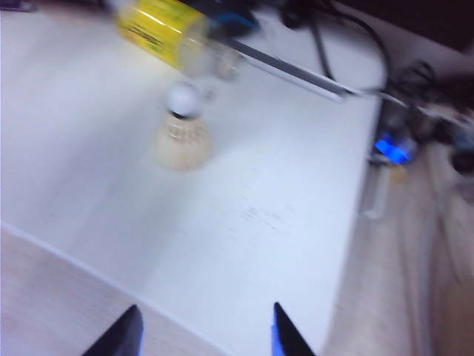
Operator: Can you estimate how wide the shuttlecock located at x=181, y=144 actually is, in cm? Roughly is fine.
Robot: About 5 centimeters
Operator: Please tell me the depth of the yellow label located at x=155, y=25 as seen from the camera. Measure in cm. Roughly is fine.
Robot: About 36 centimeters
Operator: Give the depth of the shuttlecock located at x=181, y=144 relative to the camera. Measure in cm. Roughly is fine.
Robot: About 32 centimeters
